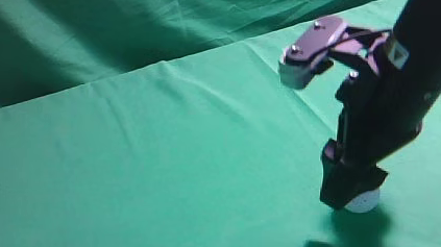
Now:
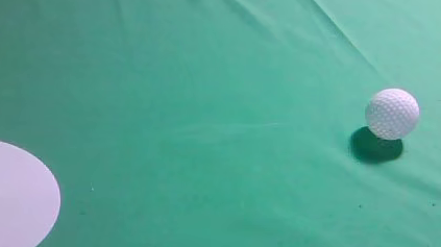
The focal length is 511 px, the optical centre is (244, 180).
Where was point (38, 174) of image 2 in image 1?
out of view
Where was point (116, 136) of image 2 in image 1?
out of view
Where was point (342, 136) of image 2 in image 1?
[324, 217]
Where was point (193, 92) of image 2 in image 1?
[198, 201]
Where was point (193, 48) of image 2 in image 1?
[191, 157]
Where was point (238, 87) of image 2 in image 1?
[233, 188]
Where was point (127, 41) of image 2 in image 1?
[137, 163]
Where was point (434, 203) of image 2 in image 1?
out of view
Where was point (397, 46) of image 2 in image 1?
hidden
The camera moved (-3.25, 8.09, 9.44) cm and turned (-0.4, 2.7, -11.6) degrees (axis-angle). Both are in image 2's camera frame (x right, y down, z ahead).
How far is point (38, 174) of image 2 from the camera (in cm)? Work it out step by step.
Same point in image 1: out of view, so can't triangulate
Depth ≈ 33.6 cm
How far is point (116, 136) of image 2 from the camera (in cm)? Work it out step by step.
Same point in image 1: out of view, so can't triangulate
Depth ≈ 38.0 cm
